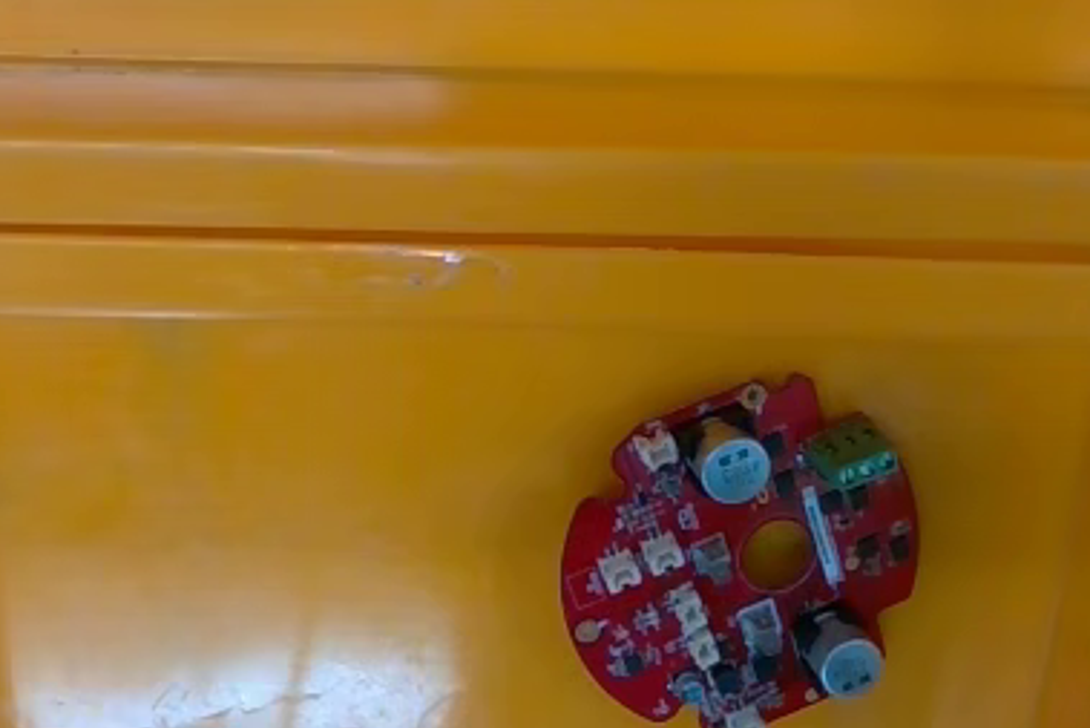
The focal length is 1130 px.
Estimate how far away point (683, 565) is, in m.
0.269
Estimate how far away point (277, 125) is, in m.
0.200
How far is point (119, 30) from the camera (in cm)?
24.1
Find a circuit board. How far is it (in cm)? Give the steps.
Position in the image: (688, 579)
Edges: (571, 630), (912, 501)
Size in the image = sqrt((912 - 571)^2 + (630 - 501)^2) = 365 px
Physical size: about 9.0 cm
Distance from the camera = focal length * physical size / size in the image = 1130 * 9.0 / 365 = 27.9 cm
